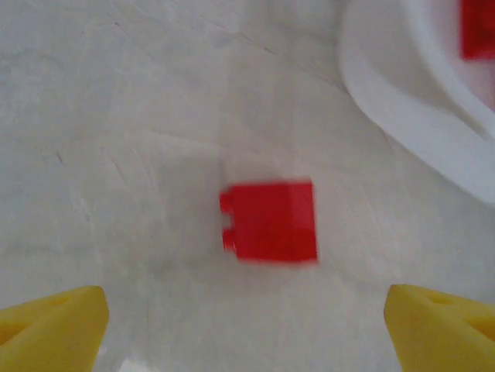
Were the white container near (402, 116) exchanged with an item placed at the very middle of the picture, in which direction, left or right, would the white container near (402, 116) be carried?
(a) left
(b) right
(a) left
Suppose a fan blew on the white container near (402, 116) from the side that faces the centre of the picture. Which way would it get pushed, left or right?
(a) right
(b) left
(a) right
